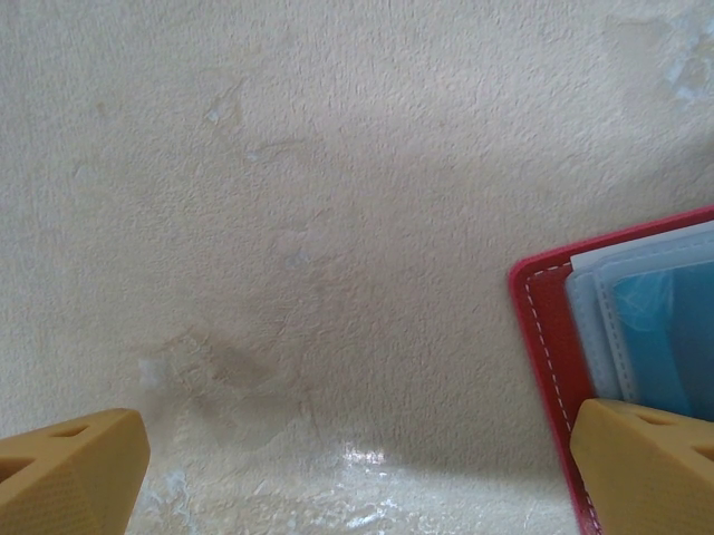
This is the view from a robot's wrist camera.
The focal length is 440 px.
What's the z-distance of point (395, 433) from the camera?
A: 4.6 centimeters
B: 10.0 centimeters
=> B
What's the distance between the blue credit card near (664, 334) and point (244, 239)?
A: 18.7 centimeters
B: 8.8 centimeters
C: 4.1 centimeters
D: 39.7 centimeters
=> B
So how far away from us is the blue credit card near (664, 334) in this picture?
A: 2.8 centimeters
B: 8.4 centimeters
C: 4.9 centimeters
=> B
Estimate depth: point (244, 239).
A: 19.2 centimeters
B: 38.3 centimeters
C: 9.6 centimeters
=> C
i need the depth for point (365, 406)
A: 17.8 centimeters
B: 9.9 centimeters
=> B
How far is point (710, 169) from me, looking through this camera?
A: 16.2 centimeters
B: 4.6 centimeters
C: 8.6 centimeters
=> C
